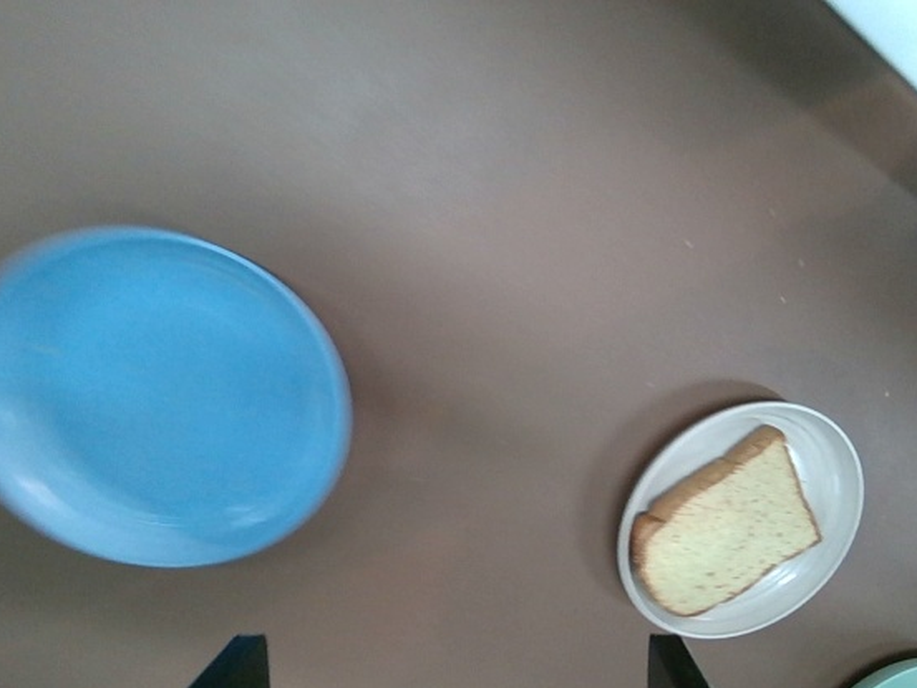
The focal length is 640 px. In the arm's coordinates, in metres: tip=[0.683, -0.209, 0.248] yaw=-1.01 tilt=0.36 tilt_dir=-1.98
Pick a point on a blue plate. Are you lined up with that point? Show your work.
Blue plate: pixel (158, 413)
Where the gripper would land: (394, 351)
Gap right in the image ~ -0.141 m
Gap up in the image ~ -0.024 m
Image right, in the arm's axes = (cos(yaw), sin(yaw)) = (cos(-1.01), sin(-1.01)) = (0.532, -0.847)
Image up, in the arm's axes = (-sin(yaw), cos(yaw)) = (0.847, 0.532)
Move = gap right * image right + gap up * image up = -0.141 * (0.532, -0.847) + (-0.024) * (0.847, 0.532) = (-0.095, 0.107) m
New position = tip + move = (0.683, -0.209) + (-0.095, 0.107) = (0.588, -0.102) m
Distance to move = sqrt((-0.095)**2 + 0.107**2) = 0.143 m
Lined up (within 0.02 m)? 0.143 >= 0.02, so no
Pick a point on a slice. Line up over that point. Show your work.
Slice: pixel (737, 518)
Where the gripper would land: (394, 351)
Gap right in the image ~ 0.242 m
Gap up in the image ~ -0.144 m
Image right, in the arm's axes = (cos(yaw), sin(yaw)) = (cos(-1.01), sin(-1.01)) = (0.532, -0.847)
Image up, in the arm's axes = (-sin(yaw), cos(yaw)) = (0.847, 0.532)
Move = gap right * image right + gap up * image up = 0.242 * (0.532, -0.847) + (-0.144) * (0.847, 0.532) = (0.007, -0.282) m
New position = tip + move = (0.683, -0.209) + (0.007, -0.282) = (0.690, -0.491) m
Distance to move = sqrt(0.007**2 + (-0.282)**2) = 0.282 m
Lined up before the move (within 0.02 m)? 0.282 >= 0.02, so no
